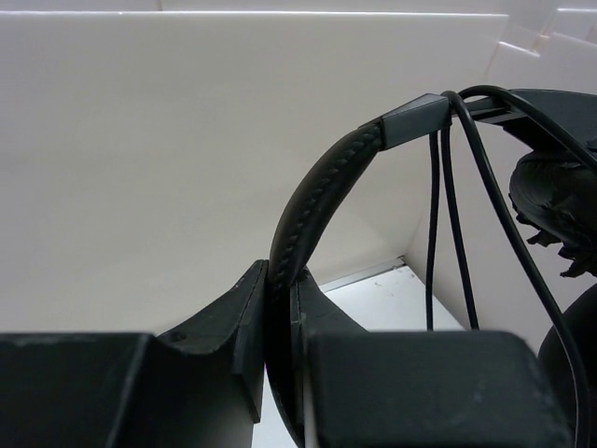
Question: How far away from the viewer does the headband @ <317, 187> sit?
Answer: Roughly 11.6cm

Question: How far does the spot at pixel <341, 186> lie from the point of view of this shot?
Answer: Roughly 11.7cm

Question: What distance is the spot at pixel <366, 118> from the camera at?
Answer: Roughly 57.5cm

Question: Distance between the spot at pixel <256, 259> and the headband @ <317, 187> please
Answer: Roughly 57.3cm

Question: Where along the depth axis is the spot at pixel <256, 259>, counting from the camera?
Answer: Roughly 67.8cm

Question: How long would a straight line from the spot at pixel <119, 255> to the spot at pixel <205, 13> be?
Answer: Roughly 34.5cm

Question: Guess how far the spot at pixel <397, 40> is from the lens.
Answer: Roughly 50.8cm

